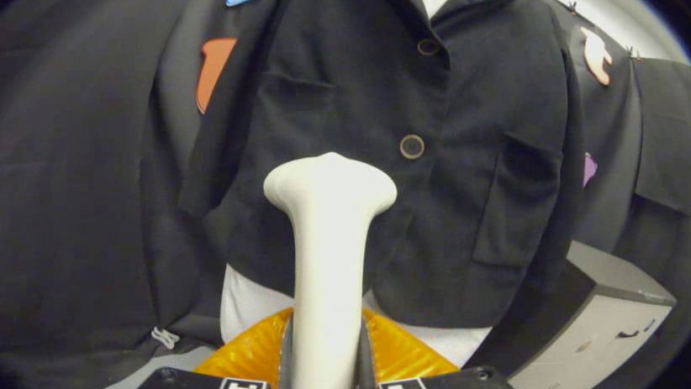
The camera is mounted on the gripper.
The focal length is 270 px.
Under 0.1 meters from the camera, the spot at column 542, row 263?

No

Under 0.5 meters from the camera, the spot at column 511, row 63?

Yes

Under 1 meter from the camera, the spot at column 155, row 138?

Yes

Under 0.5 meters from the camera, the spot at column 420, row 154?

Yes

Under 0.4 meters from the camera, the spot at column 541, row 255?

Yes

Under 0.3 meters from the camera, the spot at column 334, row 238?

Yes

